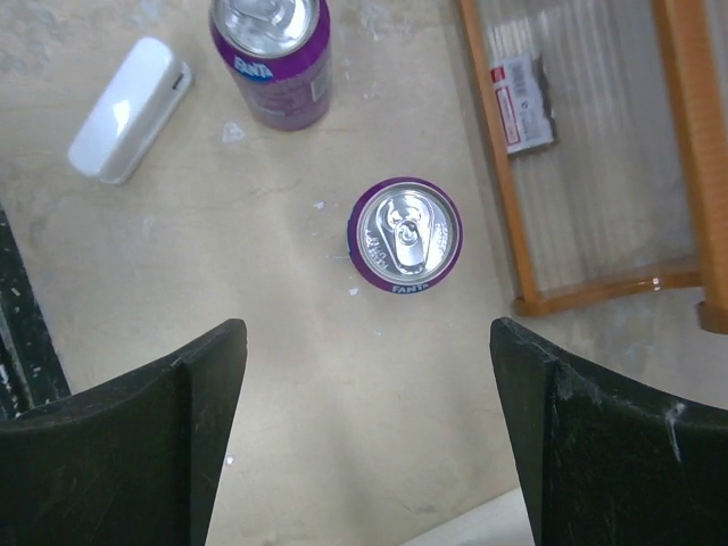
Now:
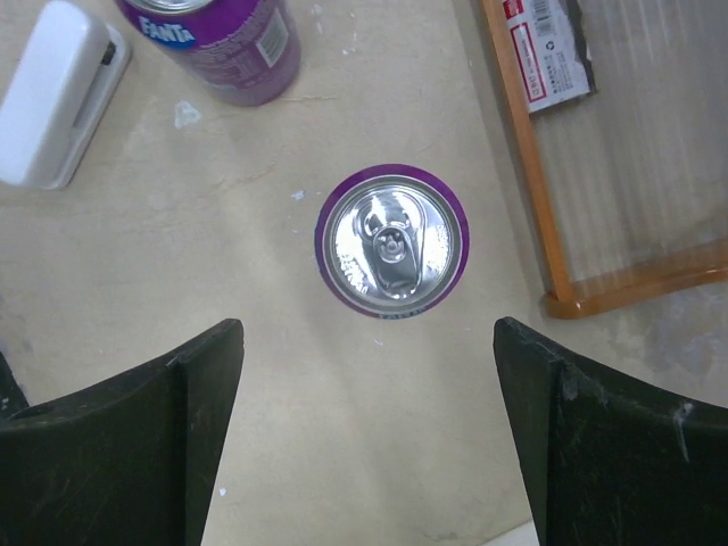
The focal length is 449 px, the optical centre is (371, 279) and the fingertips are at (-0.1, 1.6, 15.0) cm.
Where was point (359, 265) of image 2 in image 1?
[382, 247]
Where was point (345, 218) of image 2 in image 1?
[374, 212]
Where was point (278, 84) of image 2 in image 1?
[313, 115]
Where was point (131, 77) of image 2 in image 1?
[190, 101]
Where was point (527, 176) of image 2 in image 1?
[504, 201]
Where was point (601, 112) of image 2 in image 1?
[561, 158]
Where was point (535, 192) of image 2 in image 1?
[510, 216]
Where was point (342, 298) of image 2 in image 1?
[368, 272]
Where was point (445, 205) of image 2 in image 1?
[449, 209]
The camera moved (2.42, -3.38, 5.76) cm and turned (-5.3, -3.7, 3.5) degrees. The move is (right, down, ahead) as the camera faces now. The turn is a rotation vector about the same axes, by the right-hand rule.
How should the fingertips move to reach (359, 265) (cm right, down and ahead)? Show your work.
In image 1: (382, 247)
Lens distortion: small
Without the rotation = (382, 247) rotated by (5.3, 3.7, -3.5) degrees = (408, 203)
Disparity in y = 203 - 265 = -62 px
Pixels from centre = 203 - 279 = -76 px
Depth = (focal length * move down - pixels from centre * move ahead) / disparity = (449 * (-3.38) - (-76) * 5.76) / (-62) = (-1517.62 - (-437.76)) / (-62) = -1079.86 / (-62) = 17.4 cm
Right of the camera = (x - centre x) * depth / focal length = (359 - 371) * 17.4 / 449 = -0.5 cm
Down from the camera = (y - centre y) * depth / focal length = (265 - 279) * 17.4 / 449 = -0.5 cm
Offset = (right, down, depth) - fingertips = (-0.5, -0.5, 17.4) - (-0.1, 1.6, 15.0) = (-0.4, -2.1, 2.4) cm
Would the fingertips close on that exact spot? no
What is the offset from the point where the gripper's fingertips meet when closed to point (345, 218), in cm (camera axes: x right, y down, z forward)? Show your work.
In image 1: (374, 212)
Lens distortion: small
Without the rotation = (374, 212) rotated by (5.3, 3.7, -3.5) degrees = (398, 168)
Disparity in x = 398 - 345 = 53 px
Pixels from centre = 398 - 371 = 27 px
Depth = (focal length * move right - pixels from centre * move ahead) / disparity = (449 * 2.42 - 27 * 5.76) / 53 = (1086.58 - 155.52) / 53 = 931.06 / 53 = 17.6 cm
Right of the camera = (x - centre x) * depth / focal length = (345 - 371) * 17.6 / 449 = -1.0 cm
Down from the camera = (y - centre y) * depth / focal length = (218 - 279) * 17.6 / 449 = -2.4 cm
Offset = (right, down, depth) - fingertips = (-1.0, -2.4, 17.6) - (-0.1, 1.6, 15.0) = (-0.9, -4.0, 2.6) cm
Would the fingertips close on that exact spot? no
